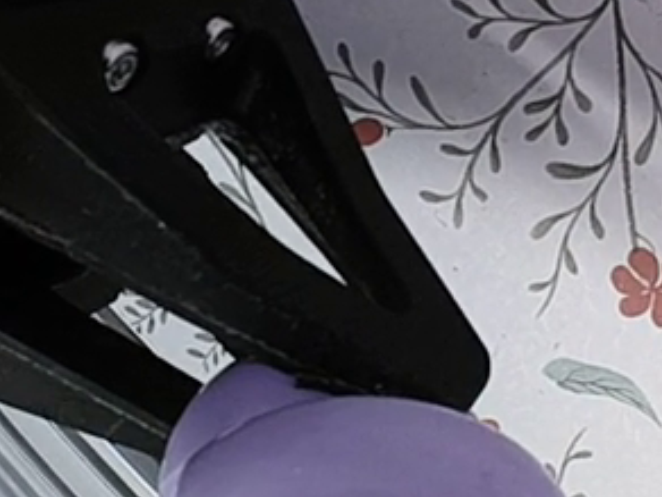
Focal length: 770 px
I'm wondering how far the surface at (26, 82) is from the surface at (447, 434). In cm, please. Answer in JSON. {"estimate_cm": 5.9}
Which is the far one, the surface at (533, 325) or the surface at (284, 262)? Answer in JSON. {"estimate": "surface at (533, 325)"}
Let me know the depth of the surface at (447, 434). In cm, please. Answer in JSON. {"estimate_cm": 7.2}
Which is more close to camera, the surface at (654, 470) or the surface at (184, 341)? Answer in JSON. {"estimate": "surface at (654, 470)"}
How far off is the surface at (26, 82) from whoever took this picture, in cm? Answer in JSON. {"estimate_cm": 8.1}
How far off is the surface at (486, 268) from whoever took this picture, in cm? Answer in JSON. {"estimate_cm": 18.6}
